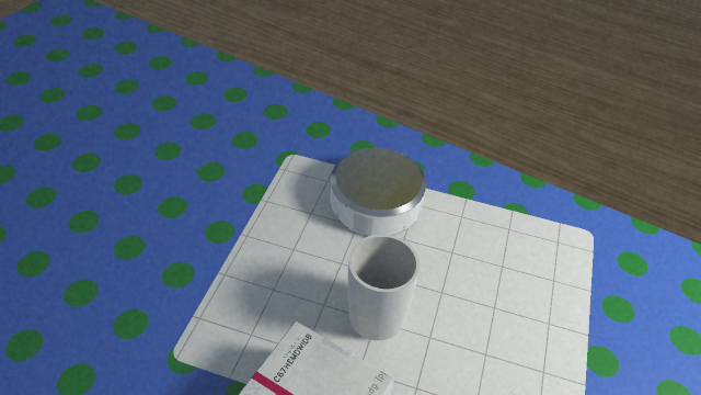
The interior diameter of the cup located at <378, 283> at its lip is 45 mm.
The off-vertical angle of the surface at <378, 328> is 4°.
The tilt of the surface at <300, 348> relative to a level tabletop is 0°.
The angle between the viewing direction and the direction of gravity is 43°.
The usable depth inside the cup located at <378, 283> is 70 mm.
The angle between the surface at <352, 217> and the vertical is 0°.
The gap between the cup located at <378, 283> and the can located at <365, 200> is 53 mm.
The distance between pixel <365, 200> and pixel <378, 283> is 75 mm.
